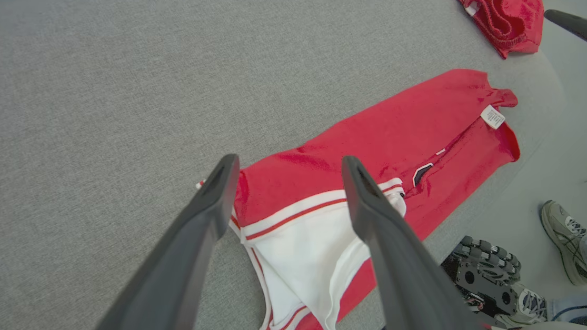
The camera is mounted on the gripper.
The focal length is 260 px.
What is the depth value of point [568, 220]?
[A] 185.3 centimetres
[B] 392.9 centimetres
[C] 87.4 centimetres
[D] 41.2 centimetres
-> C
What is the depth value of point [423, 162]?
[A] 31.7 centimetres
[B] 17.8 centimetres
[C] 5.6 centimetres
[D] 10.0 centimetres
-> A
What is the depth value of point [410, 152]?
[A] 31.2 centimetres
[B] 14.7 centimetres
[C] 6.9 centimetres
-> A
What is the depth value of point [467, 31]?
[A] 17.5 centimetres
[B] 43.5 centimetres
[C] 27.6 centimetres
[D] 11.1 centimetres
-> B
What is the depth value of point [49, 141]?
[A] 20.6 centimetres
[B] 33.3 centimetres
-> A
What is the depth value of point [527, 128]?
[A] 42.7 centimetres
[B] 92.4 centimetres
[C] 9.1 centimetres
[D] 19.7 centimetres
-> A
